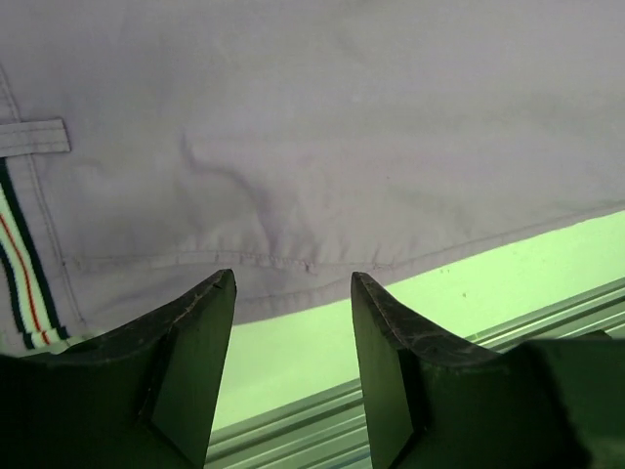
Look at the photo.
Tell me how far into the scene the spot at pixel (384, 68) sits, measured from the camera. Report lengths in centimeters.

about 17.9 cm

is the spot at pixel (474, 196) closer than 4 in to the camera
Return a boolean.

false

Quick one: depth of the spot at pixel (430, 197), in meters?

about 0.225 m

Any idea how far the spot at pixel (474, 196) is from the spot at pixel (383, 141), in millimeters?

about 74 mm

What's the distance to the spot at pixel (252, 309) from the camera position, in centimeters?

about 23.8 cm

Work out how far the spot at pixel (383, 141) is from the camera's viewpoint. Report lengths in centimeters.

about 19.8 cm

